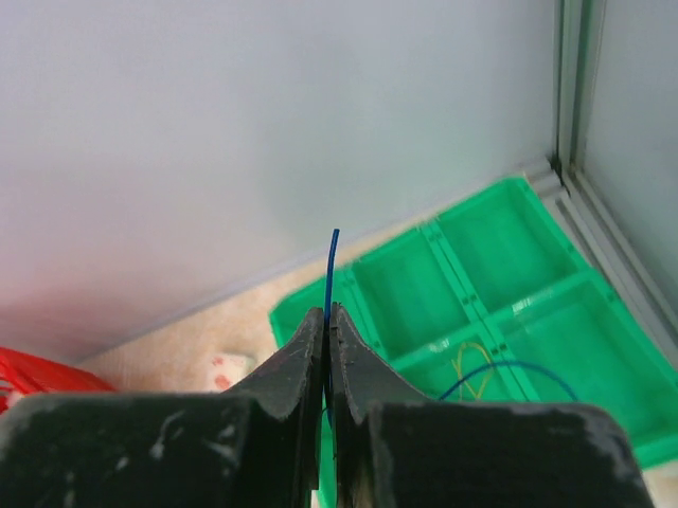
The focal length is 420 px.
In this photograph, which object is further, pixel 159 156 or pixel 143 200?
pixel 143 200

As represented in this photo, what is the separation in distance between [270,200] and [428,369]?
292 millimetres

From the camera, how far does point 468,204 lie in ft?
1.783

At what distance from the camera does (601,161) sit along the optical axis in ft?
1.672

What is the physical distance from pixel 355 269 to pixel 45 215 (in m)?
0.385

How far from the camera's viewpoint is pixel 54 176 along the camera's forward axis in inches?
17.26

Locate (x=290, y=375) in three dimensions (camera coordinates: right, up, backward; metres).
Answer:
(-0.010, -0.024, -0.085)

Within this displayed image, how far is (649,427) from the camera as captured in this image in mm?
408

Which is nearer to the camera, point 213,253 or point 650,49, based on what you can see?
point 650,49

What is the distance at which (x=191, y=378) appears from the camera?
0.678m

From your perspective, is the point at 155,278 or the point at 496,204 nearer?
the point at 496,204

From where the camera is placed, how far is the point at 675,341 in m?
0.457

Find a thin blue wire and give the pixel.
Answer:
[331,266]

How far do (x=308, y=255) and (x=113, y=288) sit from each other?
31.0cm

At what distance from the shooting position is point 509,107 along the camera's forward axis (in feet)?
1.603

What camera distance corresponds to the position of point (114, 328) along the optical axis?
0.759 m

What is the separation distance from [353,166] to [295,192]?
83mm

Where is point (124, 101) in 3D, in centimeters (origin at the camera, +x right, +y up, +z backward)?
(-19.9, 14.5, -38.1)
